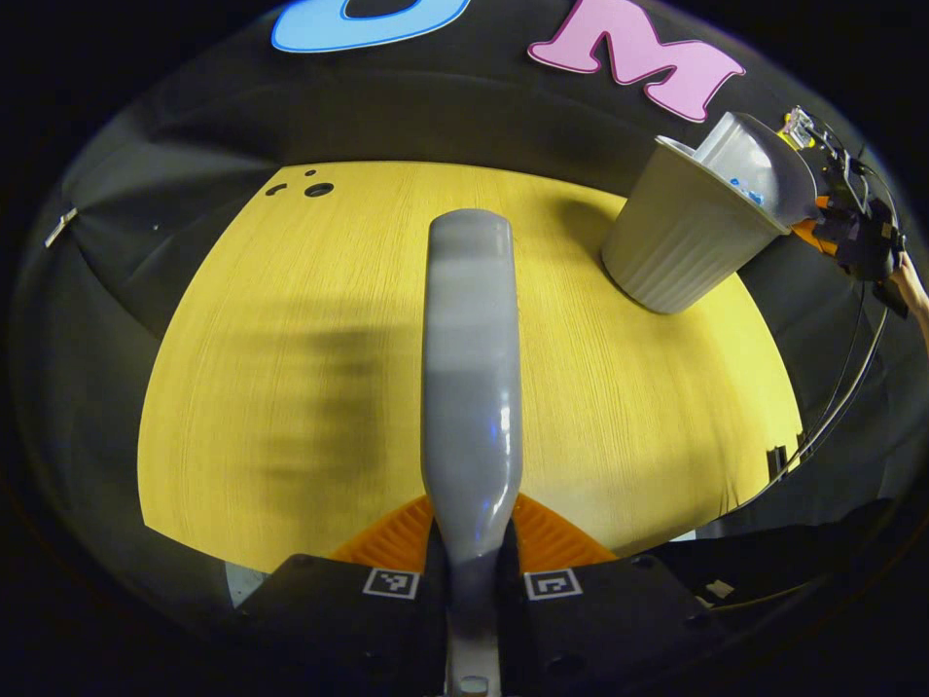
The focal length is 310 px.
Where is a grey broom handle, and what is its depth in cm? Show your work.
Location: (472, 385)
Endpoints: (422, 454), (521, 452)
Span in the image = √((521 − 422)² + (454 − 452)²) = 99 px
Physical span ≈ 3.2 cm
Depth = focal length × physical span / span in the image = 310 × 3.2 / 99 = 10.0 cm
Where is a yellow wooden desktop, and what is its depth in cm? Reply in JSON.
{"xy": [291, 385], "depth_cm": 28.1}
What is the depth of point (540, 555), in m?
0.08
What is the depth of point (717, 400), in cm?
35.5
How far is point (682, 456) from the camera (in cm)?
30.4
